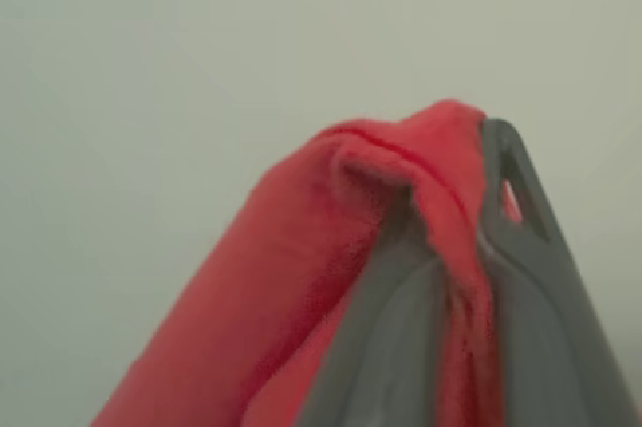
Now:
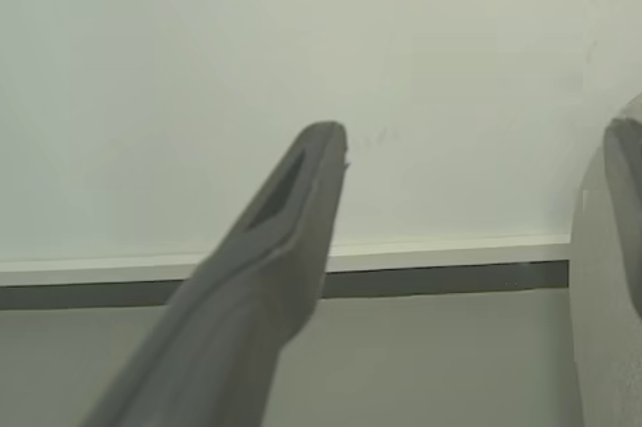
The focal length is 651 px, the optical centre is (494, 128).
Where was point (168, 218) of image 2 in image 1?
out of view
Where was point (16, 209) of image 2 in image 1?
out of view
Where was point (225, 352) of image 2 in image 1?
on the gripper
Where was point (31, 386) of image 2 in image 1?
out of view
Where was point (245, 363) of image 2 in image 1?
on the gripper
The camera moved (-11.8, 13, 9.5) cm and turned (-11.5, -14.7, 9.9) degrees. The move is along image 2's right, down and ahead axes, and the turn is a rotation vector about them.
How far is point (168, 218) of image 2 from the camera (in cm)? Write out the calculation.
In image 1: out of view, so can't triangulate
Estimated depth: about 66.9 cm
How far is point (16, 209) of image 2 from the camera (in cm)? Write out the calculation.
In image 1: out of view, so can't triangulate
Estimated depth: about 66.5 cm
